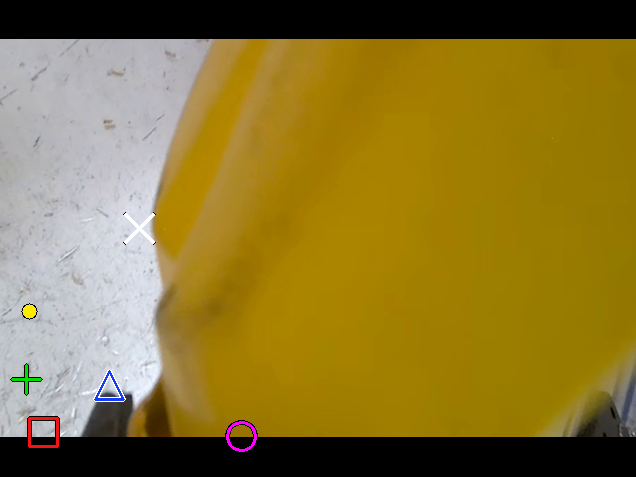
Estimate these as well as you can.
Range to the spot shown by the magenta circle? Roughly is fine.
73 mm
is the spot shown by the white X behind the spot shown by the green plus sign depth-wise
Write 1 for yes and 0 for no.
1
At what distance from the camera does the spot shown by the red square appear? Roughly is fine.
166 mm
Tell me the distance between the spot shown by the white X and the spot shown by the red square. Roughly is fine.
82 mm
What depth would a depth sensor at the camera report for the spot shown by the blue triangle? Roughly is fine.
186 mm
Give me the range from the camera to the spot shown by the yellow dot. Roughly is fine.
162 mm
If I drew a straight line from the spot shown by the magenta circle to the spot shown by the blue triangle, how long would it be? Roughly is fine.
137 mm
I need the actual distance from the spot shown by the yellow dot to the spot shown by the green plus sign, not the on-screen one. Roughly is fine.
23 mm
